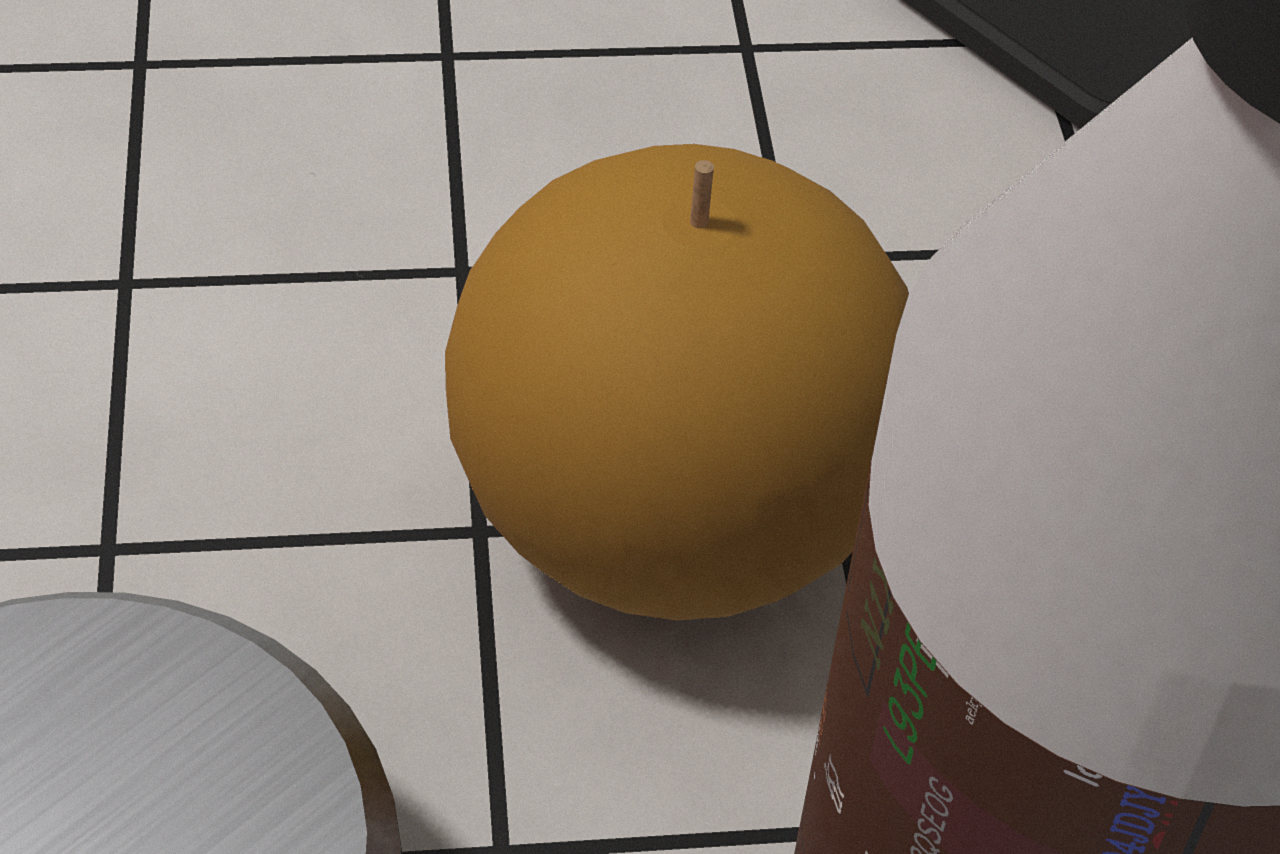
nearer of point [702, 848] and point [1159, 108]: point [1159, 108]
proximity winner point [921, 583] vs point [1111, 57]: point [921, 583]
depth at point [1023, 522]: 19.0cm
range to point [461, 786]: 32.3cm
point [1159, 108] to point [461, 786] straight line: 17.4cm
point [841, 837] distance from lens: 24.4cm
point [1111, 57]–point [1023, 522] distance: 25.2cm
